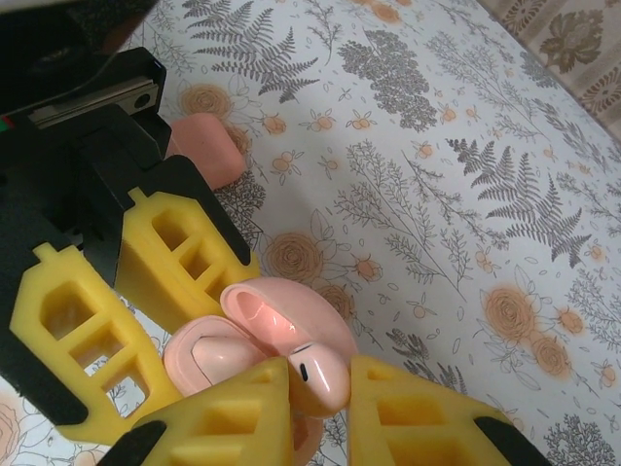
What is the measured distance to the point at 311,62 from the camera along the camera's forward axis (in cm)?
35.3

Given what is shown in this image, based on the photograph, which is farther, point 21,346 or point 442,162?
point 442,162

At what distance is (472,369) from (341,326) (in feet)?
0.680

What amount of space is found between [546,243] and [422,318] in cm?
14.8

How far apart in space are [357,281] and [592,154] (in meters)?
0.316

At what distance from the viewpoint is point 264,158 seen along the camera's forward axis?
0.297 metres

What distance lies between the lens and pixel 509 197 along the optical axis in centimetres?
34.1

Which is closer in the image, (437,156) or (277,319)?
(277,319)

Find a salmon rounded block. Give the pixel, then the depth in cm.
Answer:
(204, 145), 26.7 cm

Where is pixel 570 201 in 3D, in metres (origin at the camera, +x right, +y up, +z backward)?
(0.250, 0.030, -0.359)

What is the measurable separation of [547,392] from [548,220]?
0.499 ft

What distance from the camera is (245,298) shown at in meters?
0.099

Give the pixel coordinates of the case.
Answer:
(195,383)

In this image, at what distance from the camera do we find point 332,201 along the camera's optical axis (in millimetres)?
295

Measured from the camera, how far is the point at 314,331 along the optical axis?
3.74 inches

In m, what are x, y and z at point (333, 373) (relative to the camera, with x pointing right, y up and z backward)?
(0.005, -0.030, -0.081)

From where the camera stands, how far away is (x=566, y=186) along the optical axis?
1.199 ft

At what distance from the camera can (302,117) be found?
32.3cm

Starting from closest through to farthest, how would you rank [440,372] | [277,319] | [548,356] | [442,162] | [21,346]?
[21,346]
[277,319]
[440,372]
[548,356]
[442,162]
